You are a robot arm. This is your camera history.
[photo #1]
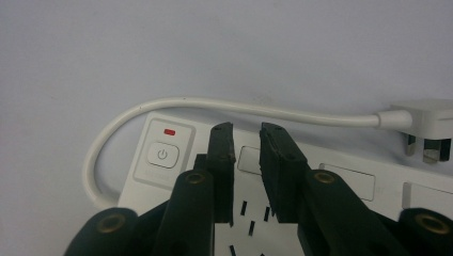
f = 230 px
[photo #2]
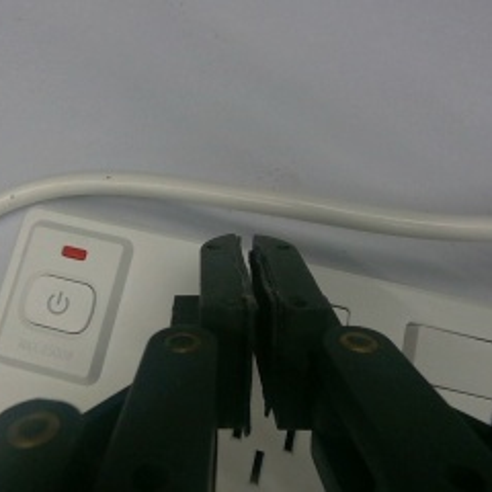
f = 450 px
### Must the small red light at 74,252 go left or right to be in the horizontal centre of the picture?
Right.

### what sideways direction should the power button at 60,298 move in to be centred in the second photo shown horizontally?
Right.

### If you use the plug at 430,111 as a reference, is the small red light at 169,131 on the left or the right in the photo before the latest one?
Left.

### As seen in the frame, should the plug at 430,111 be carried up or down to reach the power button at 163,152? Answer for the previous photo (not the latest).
Down.

